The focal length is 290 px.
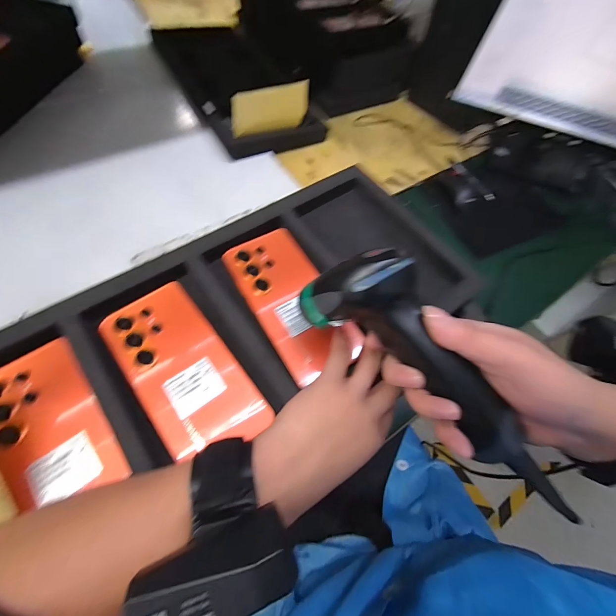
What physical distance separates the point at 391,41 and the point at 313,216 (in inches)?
23.12

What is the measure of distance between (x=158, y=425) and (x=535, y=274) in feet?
2.052

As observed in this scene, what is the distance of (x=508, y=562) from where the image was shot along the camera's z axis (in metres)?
0.217

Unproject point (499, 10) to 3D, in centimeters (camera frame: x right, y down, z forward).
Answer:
(31.2, -48.5, 48.0)

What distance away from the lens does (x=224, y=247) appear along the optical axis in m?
0.311

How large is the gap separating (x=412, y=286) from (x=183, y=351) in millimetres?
201

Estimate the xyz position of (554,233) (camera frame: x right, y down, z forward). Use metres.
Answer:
(0.477, -0.144, 0.569)

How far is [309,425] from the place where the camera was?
19.6cm

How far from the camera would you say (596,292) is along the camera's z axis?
73.0 centimetres

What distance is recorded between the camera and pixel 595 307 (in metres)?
0.729

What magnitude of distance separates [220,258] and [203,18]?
95.3 centimetres

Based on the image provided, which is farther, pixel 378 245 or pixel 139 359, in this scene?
pixel 378 245

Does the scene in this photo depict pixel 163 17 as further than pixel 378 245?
Yes

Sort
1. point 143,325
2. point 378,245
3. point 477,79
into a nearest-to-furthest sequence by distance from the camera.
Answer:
1. point 143,325
2. point 378,245
3. point 477,79

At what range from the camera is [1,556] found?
14.2 centimetres

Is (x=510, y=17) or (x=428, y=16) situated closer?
(x=510, y=17)

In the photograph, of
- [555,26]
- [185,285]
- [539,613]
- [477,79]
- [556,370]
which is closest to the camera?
[556,370]

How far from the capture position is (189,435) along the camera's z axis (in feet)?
0.772

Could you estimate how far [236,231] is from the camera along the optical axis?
31.8 centimetres

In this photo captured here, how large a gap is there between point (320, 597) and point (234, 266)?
34.1 centimetres

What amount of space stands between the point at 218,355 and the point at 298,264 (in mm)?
127

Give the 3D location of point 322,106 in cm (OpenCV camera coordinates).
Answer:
(3.2, -45.8, 66.8)

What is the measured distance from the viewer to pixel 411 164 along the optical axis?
2.051ft
